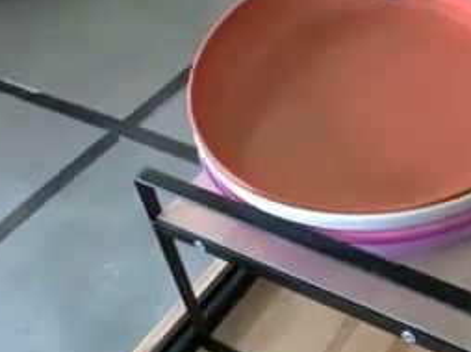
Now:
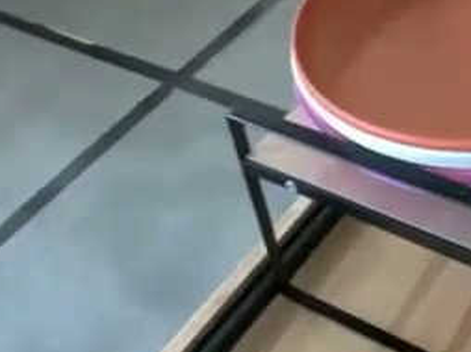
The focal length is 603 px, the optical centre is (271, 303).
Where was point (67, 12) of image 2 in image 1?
[14, 61]
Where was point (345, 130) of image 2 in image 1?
[243, 194]
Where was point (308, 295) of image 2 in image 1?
[229, 349]
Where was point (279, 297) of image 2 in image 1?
[200, 350]
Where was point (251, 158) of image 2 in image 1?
[162, 218]
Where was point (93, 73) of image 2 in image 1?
[39, 121]
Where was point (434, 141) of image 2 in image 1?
[322, 207]
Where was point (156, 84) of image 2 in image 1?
[102, 132]
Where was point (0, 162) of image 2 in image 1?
out of view
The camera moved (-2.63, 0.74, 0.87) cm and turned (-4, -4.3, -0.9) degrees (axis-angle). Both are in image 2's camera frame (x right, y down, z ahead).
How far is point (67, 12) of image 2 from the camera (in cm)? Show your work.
In image 1: (14, 61)
Lens distortion: small
Without the rotation = (14, 61) rotated by (4, 4.3, 0.9) degrees = (63, 15)
Parallax in x = 63 - 67 = -4 px, too small to triangulate
Depth by eye: about 262.0 cm
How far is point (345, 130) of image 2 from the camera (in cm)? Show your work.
In image 1: (243, 194)
Lens distortion: small
Without the rotation = (243, 194) rotated by (4, 4.3, 0.9) degrees = (290, 150)
Parallax in x = 290 - 345 = -55 px
Pixels from centre = 290 - 271 = 19 px
Depth = (focal length * move right - pixels from centre * move ahead) / parallax = (603 * (-2.63) - 19 * 0.87) / (-55) = (-1585.89 - 16.53) / (-55) = -1602.42 / (-55) = 29.1 cm
